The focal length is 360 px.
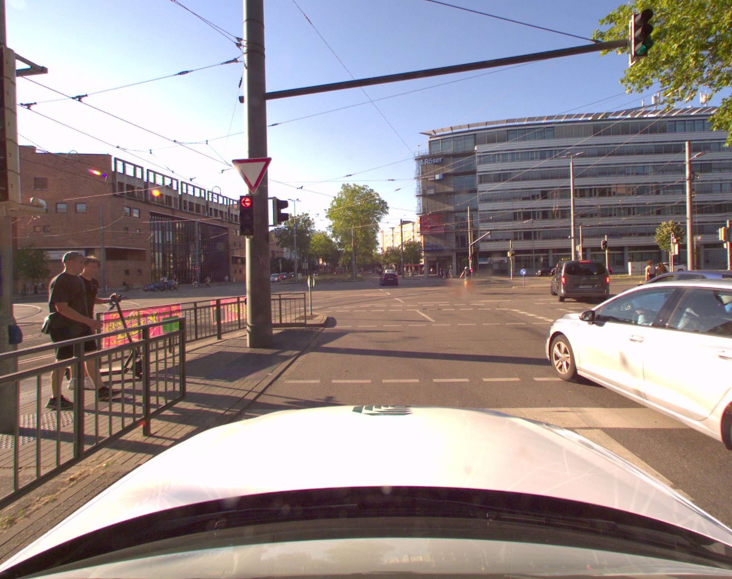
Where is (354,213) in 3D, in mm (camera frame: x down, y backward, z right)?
(-14408, -67539, -2286)

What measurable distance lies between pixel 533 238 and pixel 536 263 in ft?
14.1

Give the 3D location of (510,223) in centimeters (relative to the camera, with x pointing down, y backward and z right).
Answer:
(-1082, -5783, 2383)

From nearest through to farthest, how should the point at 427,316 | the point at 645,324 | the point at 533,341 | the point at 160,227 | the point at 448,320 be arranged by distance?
the point at 645,324 → the point at 533,341 → the point at 448,320 → the point at 427,316 → the point at 160,227

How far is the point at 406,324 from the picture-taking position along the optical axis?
33.5 ft

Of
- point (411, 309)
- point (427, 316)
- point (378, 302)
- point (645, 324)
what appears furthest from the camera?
point (378, 302)

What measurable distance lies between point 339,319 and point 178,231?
64459mm

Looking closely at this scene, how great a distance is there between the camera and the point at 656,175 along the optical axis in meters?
54.8

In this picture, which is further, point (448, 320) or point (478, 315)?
point (478, 315)

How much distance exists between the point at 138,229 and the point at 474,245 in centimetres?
5601

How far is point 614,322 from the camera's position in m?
3.97

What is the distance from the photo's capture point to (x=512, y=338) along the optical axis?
25.6ft

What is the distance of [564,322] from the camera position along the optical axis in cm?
491

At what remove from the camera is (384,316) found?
12.2 meters

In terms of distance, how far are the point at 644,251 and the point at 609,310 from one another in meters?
68.1

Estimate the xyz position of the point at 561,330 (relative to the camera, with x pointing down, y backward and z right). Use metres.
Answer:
(0.56, -4.94, 2.72)

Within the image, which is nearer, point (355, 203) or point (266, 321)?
point (266, 321)

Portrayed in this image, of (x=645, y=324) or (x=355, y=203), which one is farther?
(x=355, y=203)

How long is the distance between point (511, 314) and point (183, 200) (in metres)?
73.1

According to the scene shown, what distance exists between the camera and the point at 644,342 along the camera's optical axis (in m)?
3.41

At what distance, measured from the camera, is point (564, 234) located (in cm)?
5663

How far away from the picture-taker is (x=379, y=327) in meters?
9.75

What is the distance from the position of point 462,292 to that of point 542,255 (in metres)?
43.0
